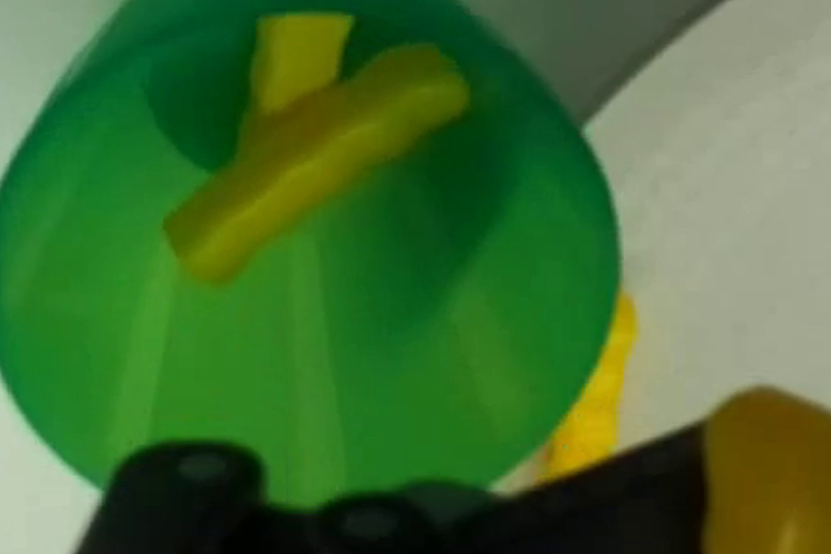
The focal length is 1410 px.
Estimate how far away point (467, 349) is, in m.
0.21
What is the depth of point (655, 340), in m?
0.27
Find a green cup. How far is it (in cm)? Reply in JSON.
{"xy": [392, 347], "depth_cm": 21.4}
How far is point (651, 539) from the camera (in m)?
0.13
